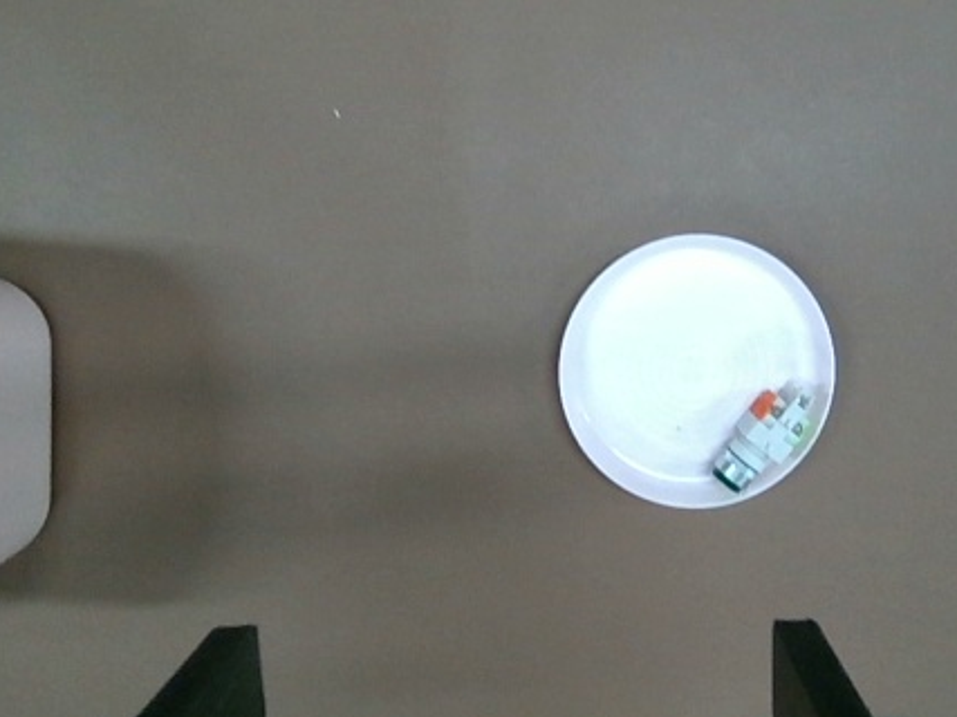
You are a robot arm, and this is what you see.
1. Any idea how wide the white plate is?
Approximately 0.185 meters.
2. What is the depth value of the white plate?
Approximately 0.592 meters.
